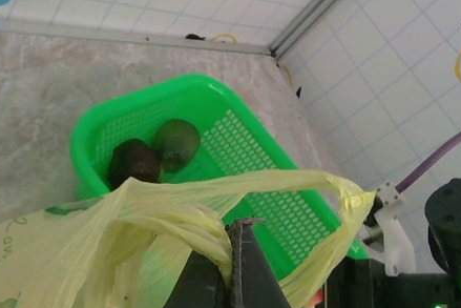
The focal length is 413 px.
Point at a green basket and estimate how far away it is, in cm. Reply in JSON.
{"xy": [110, 123], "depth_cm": 44.0}
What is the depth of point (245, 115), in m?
0.56
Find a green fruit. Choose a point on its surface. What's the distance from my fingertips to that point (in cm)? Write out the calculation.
Where the fingertips would meet: pixel (224, 244), depth ≈ 9.6 cm
Green fruit: pixel (179, 143), depth ≈ 51.6 cm
Ahead = object depth - fingertip depth = 51.6 - 9.6 = 42.0 cm
Right of the fingertips ≈ -5.2 cm
Down from the fingertips ≈ 1.9 cm
Distance = sqrt(ahead^2 + right^2 + down^2) = sqrt(42.0^2 + (-5.2)^2 + 1.9^2) = 42.4 cm
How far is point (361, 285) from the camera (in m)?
0.31
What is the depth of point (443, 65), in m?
0.73
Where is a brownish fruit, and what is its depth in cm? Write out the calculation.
Position in the image: (134, 161)
Edge pixels: (108, 166), (157, 158)
Size in the image = sqrt((157 - 108)^2 + (166 - 158)^2) = 50 px
Real size ≈ 5.6 cm
Distance = focal length * real size / size in the image = 413 * 5.6 / 50 = 46.3 cm
